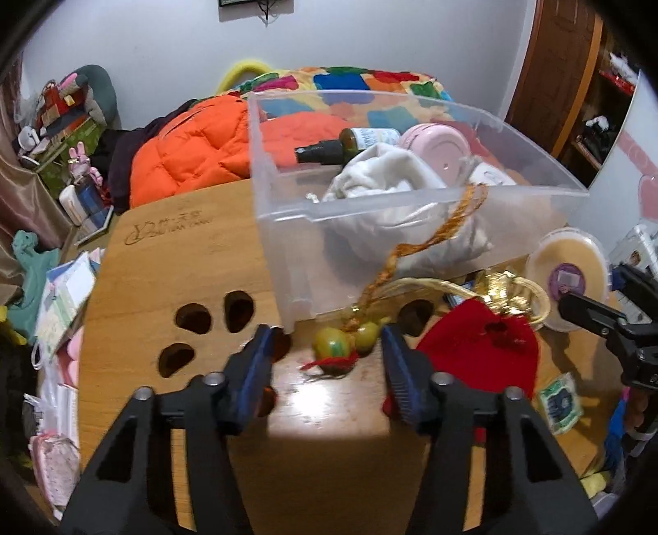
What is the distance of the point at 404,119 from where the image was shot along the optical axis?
0.674 feet

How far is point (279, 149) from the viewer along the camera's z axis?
0.202 meters

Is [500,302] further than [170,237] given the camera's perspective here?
No

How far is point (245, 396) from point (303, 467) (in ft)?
0.166

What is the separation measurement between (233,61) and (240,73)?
0.096 metres

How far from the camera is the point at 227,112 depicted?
26.8cm

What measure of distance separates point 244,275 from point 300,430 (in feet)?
0.308

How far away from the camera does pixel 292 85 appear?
0.607 meters

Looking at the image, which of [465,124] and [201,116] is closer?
[465,124]

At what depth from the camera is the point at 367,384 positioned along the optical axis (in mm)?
111

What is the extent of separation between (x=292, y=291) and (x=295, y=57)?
1.623m

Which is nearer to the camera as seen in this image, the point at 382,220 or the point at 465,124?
the point at 382,220

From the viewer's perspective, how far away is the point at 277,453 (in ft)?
0.289

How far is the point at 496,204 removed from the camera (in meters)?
0.094

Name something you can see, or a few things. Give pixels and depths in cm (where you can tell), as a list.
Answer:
- clear bin (288, 231)
- red pouch (473, 350): 10.2 cm
- green bead charm (333, 344): 11.0 cm
- dark bottle (346, 144): 18.6 cm
- pink jar (436, 144): 15.3 cm

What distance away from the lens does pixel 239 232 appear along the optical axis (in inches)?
6.71

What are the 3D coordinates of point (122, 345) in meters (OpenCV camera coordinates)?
(-0.128, 0.049, 0.111)

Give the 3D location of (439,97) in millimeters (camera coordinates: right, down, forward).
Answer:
(322, -493, 571)
